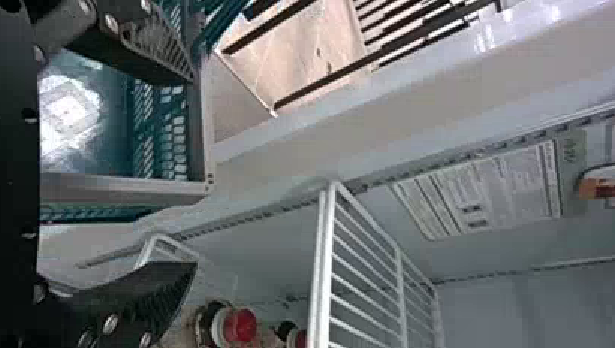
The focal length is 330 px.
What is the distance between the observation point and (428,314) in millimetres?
470

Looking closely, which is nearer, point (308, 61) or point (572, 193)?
point (572, 193)

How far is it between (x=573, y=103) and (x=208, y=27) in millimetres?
277

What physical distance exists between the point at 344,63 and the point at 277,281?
1986 millimetres

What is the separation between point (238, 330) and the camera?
1.160ft

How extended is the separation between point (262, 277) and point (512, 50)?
1.601 ft

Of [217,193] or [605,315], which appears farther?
[605,315]

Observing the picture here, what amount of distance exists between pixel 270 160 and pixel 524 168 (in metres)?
0.23

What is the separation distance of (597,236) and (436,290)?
22.7cm

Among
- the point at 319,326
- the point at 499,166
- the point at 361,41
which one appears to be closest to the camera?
the point at 319,326

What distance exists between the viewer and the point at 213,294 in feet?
1.70

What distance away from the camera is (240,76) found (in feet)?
3.81

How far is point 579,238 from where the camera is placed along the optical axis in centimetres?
37.2

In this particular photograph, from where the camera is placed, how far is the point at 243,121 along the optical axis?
1159 mm

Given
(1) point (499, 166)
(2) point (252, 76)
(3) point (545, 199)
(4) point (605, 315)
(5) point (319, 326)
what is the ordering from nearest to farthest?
(5) point (319, 326), (1) point (499, 166), (3) point (545, 199), (4) point (605, 315), (2) point (252, 76)

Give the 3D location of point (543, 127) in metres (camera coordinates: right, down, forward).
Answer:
(0.184, -0.036, 0.249)

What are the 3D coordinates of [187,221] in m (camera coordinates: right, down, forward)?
(-0.156, 0.062, 0.424)

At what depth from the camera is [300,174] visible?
328 millimetres

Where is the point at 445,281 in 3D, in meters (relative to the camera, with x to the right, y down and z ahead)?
(0.213, 0.167, 0.500)

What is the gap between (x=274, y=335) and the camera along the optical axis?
460 millimetres

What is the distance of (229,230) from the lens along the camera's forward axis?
17.16 inches

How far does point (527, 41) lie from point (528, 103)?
0.171ft

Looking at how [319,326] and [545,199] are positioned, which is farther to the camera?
[545,199]
